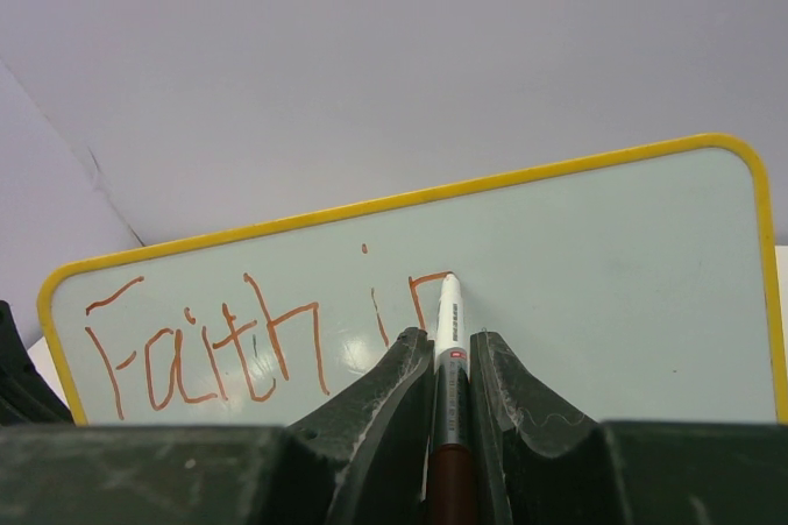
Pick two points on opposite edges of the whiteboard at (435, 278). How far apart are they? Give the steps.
Actual size ~ 34.1 cm
Edges: (48, 280), (775, 277)
Size in the image = sqrt((775 - 48)**2 + (280 - 277)**2) = 727 px
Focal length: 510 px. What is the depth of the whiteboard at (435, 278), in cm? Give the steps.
Depth = focal length * actual size / size in the image = 510 * 34.1 / 727 = 23.9 cm
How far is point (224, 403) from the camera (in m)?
0.25
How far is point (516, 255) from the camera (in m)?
0.23
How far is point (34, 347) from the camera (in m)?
0.71
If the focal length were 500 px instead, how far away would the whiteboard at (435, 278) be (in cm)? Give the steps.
Depth = focal length * actual size / size in the image = 500 * 34.1 / 727 = 23.5 cm
